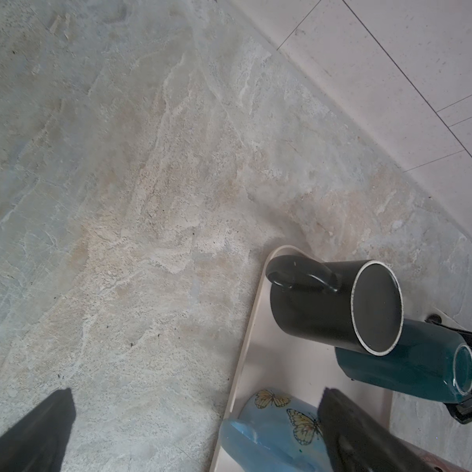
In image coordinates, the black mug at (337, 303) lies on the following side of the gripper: right.
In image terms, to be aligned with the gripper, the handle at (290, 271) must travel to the left.
